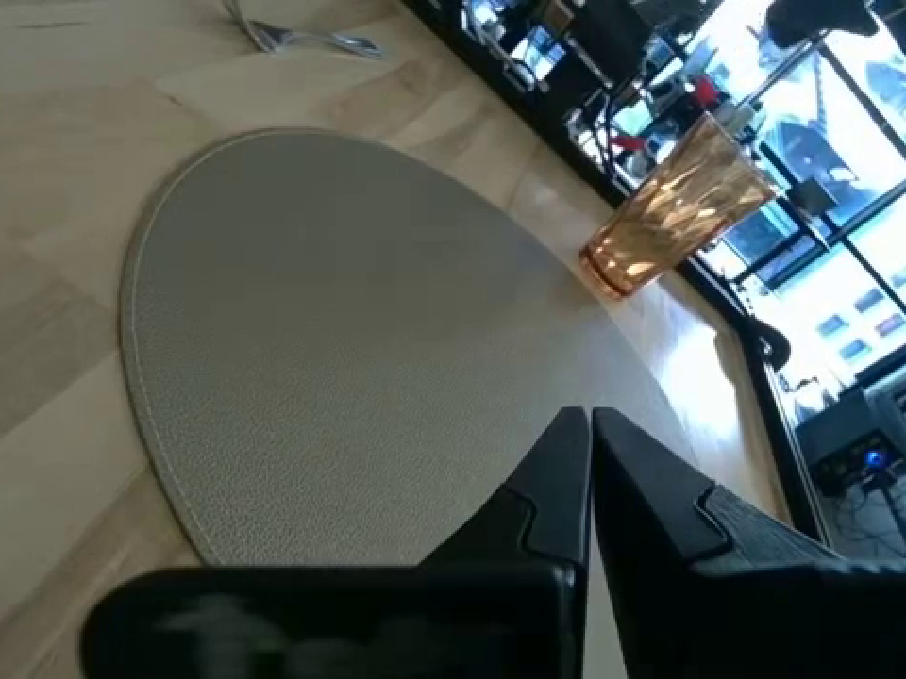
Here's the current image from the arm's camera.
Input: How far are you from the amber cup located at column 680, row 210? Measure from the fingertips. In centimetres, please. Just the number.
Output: 41.7
